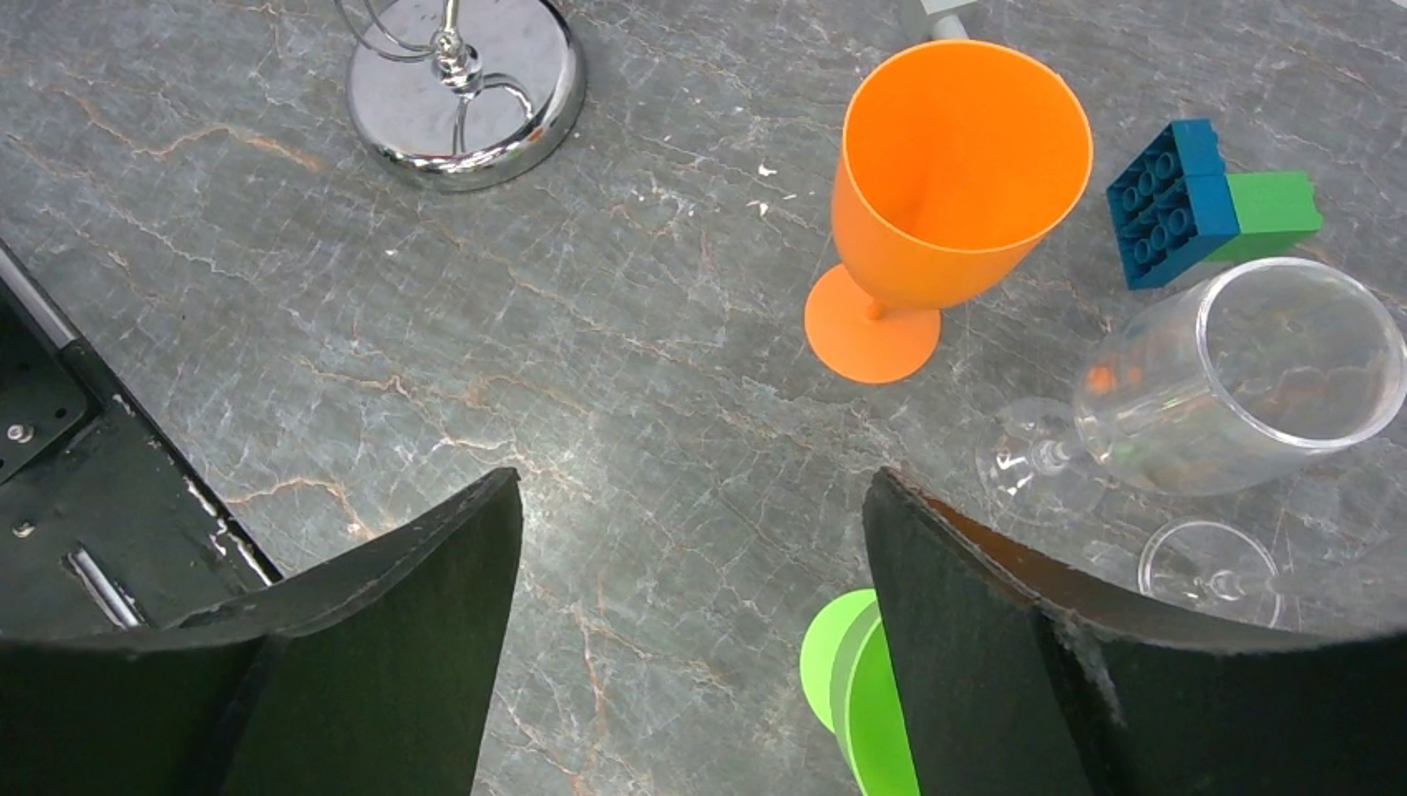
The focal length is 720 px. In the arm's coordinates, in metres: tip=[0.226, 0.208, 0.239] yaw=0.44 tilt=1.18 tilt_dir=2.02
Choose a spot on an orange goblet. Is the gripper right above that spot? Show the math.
Orange goblet: pixel (964, 136)
Where the gripper would land: (714, 562)
Error right in the image ~ 0.103 m
Error up in the image ~ 0.154 m
Image right, in the arm's axes = (cos(yaw), sin(yaw)) = (cos(0.44), sin(0.44)) = (0.905, 0.426)
Image up, in the arm's axes = (-sin(yaw), cos(yaw)) = (-0.426, 0.905)
Move = error right * image right + error up * image up = 0.103 * (0.905, 0.426) + 0.154 * (-0.426, 0.905) = (0.028, 0.183) m
New position = tip + move = (0.226, 0.208) + (0.028, 0.183) = (0.254, 0.391) m
Distance to move = sqrt(0.028**2 + 0.183**2) = 0.185 m
Lined up (within 0.02 m)? 0.185 >= 0.02, so no
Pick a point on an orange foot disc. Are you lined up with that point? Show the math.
Orange foot disc: pixel (866, 349)
Where the gripper would land: (714, 562)
Error right in the image ~ 0.084 m
Error up in the image ~ 0.113 m
Image right, in the arm's axes = (cos(yaw), sin(yaw)) = (cos(0.44), sin(0.44)) = (0.905, 0.426)
Image up, in the arm's axes = (-sin(yaw), cos(yaw)) = (-0.426, 0.905)
Move = error right * image right + error up * image up = 0.084 * (0.905, 0.426) + 0.113 * (-0.426, 0.905) = (0.028, 0.138) m
New position = tip + move = (0.226, 0.208) + (0.028, 0.138) = (0.254, 0.346) m
Distance to move = sqrt(0.028**2 + 0.138**2) = 0.141 m
Lined up (within 0.02 m)? 0.141 >= 0.02, so no
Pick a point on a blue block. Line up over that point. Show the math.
Blue block: pixel (1170, 194)
Where the gripper would land: (714, 562)
Error right in the image ~ 0.233 m
Error up in the image ~ 0.175 m
Image right, in the arm's axes = (cos(yaw), sin(yaw)) = (cos(0.44), sin(0.44)) = (0.905, 0.426)
Image up, in the arm's axes = (-sin(yaw), cos(yaw)) = (-0.426, 0.905)
Move = error right * image right + error up * image up = 0.233 * (0.905, 0.426) + 0.175 * (-0.426, 0.905) = (0.136, 0.258) m
New position = tip + move = (0.226, 0.208) + (0.136, 0.258) = (0.362, 0.466) m
Distance to move = sqrt(0.136**2 + 0.258**2) = 0.292 m
Lined up before moving (within 0.02 m)? 0.292 >= 0.02, so no
